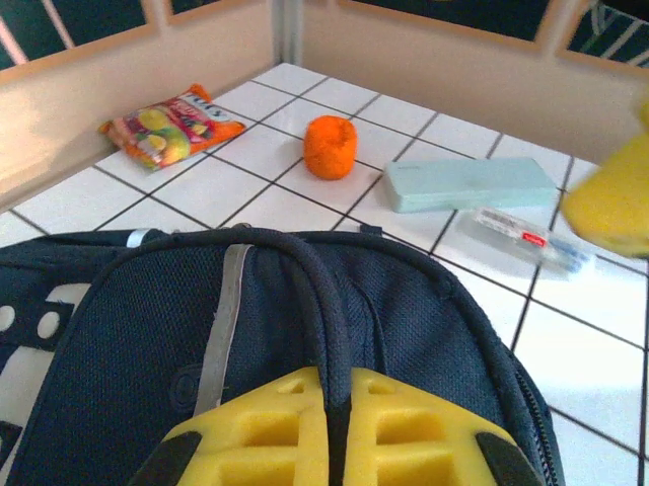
1. What is the depth value of the spot at pixel (462, 261)? [centimeters]
40.4
2. whether the spot at pixel (572, 249) is farther from the viewer than the spot at pixel (182, 159)
No
3. 120 centimetres — is the spot at pixel (453, 18) closer than that to the camera?
Yes
4. Roughly how much farther back than the spot at pixel (316, 423) is the spot at pixel (567, 88)? [centimeters]
49.3
5. Distance of the spot at pixel (567, 88) relative to the spot at pixel (462, 261)? [centimeters]
34.9
6. Measure the straight-line distance from the spot at pixel (453, 18) to the spot at pixel (572, 249). [centimeters]
39.2
7. I want to know how far the spot at pixel (447, 239) is from the camera. [centimeters]
42.6
8. Between the spot at pixel (447, 239) and the spot at pixel (182, 159), what's the distance? [centimeters]
32.8
